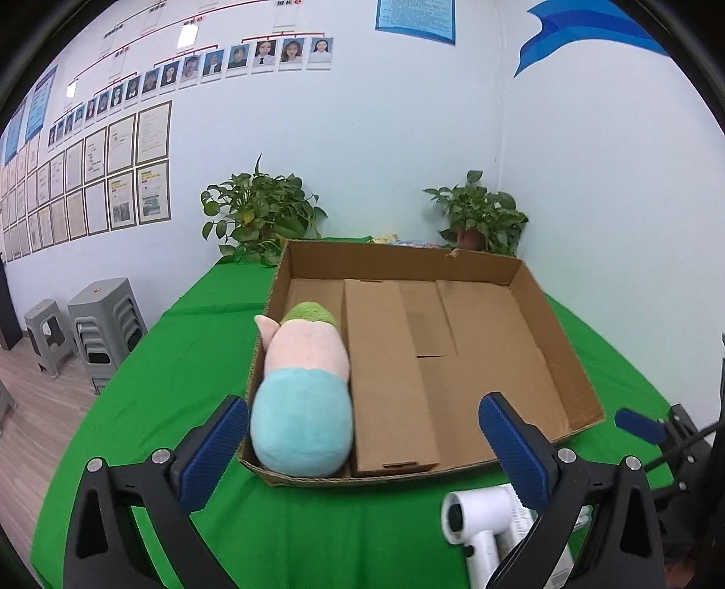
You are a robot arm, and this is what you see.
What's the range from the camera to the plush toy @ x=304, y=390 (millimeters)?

approx. 239 mm

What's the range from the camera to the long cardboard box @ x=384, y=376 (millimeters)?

approx. 324 mm

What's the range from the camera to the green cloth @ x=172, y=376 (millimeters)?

approx. 378 mm

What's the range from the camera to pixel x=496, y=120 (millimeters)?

approx. 1099 mm

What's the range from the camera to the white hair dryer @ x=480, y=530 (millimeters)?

approx. 189 mm

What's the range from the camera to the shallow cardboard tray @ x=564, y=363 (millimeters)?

approx. 385 mm

